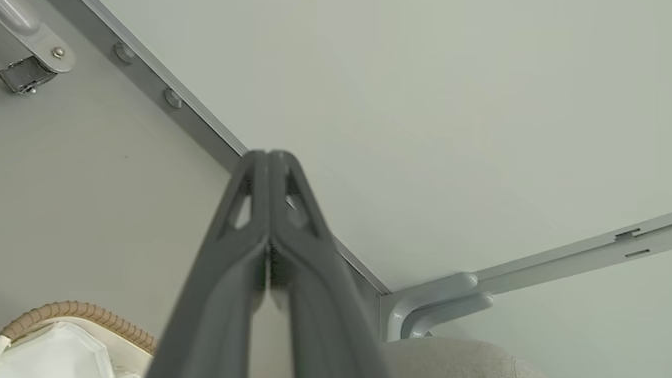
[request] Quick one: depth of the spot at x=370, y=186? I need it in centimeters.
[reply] Approximately 80.7 centimetres.
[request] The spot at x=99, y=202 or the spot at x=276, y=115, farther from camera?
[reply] The more distant is the spot at x=276, y=115.
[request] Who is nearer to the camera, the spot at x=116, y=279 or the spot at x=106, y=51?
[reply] That would be the spot at x=116, y=279.
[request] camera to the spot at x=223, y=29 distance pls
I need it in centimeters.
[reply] Close to 62.0 centimetres.
